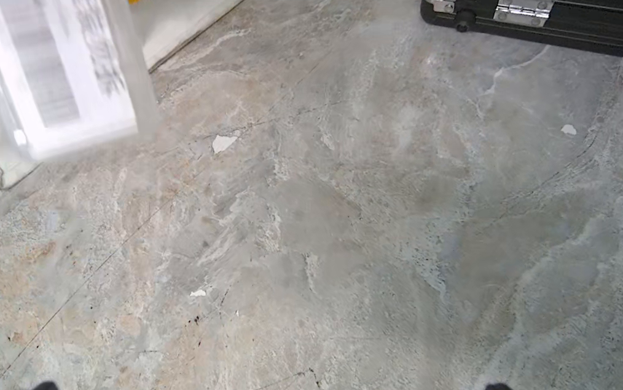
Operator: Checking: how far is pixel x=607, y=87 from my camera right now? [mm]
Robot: 312 mm.
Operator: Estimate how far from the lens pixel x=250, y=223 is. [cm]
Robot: 30.5 cm.
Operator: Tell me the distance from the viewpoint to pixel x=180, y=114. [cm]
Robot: 35.0 cm.
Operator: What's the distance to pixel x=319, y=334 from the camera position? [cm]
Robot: 27.1 cm.
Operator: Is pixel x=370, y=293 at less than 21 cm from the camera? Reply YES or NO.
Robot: NO.
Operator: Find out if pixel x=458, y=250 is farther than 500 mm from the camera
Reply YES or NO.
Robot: NO.
